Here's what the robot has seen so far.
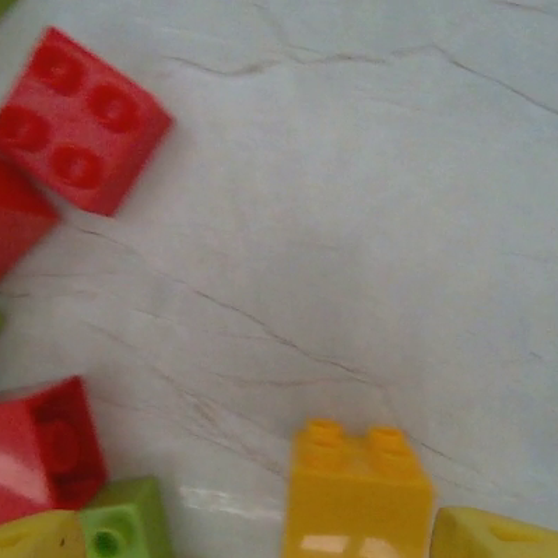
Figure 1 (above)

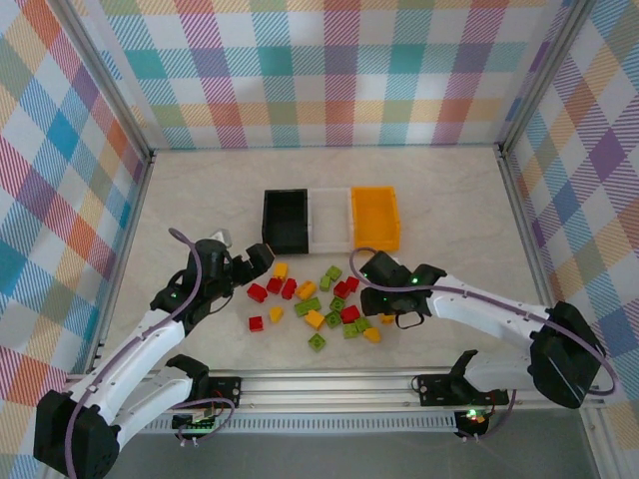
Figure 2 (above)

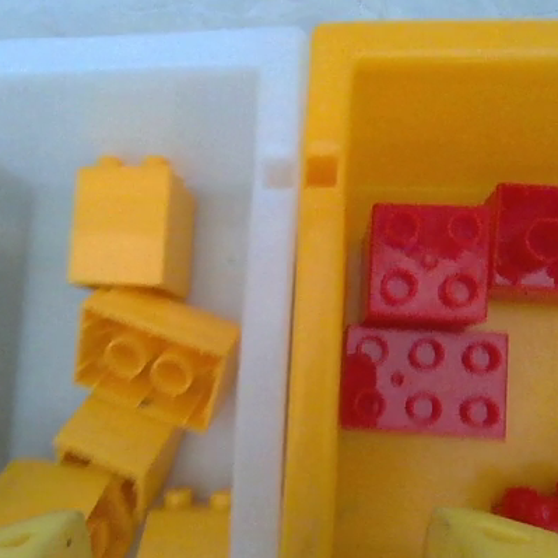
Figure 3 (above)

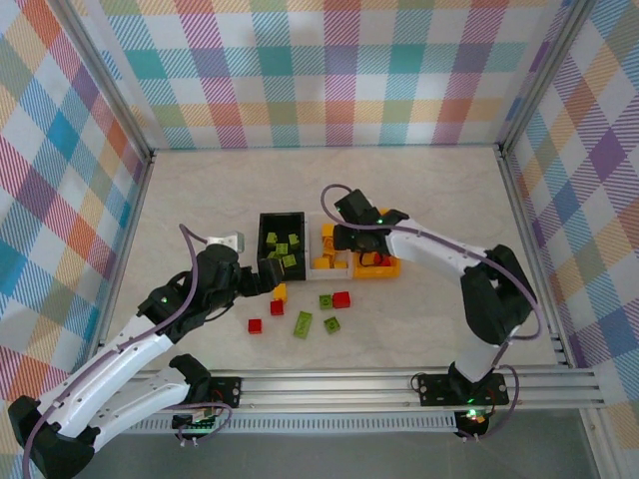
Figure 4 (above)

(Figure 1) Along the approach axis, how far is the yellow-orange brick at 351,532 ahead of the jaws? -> approximately 2.0 cm
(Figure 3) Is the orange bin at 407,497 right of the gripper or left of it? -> right
